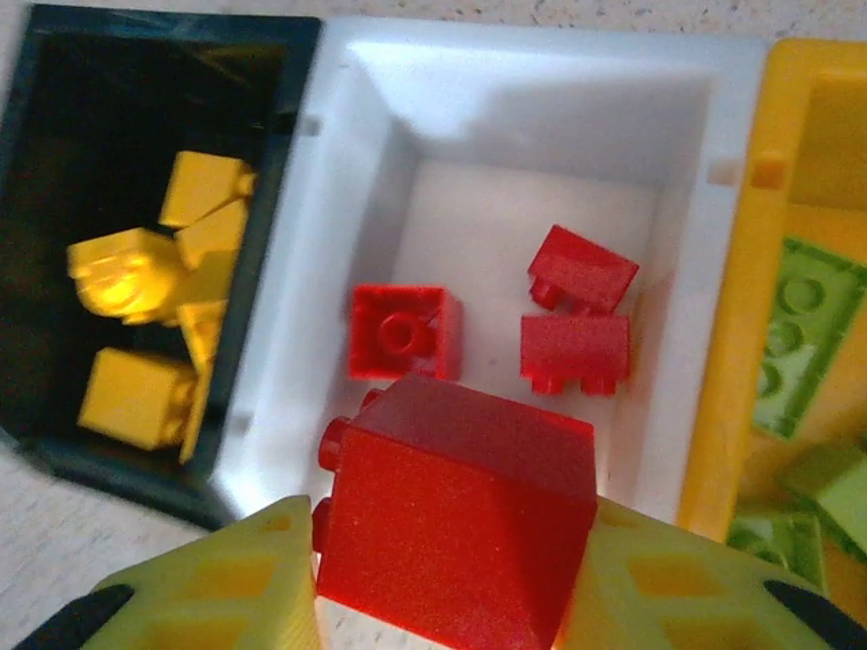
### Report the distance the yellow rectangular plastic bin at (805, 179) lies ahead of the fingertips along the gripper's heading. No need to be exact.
105 mm.

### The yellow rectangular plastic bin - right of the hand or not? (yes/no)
yes

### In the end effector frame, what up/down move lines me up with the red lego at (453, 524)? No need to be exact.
Offset is 12 mm up.

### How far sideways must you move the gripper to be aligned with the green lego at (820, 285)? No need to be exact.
127 mm to the right, more or less.

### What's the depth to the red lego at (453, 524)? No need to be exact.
Estimated at 78 mm.

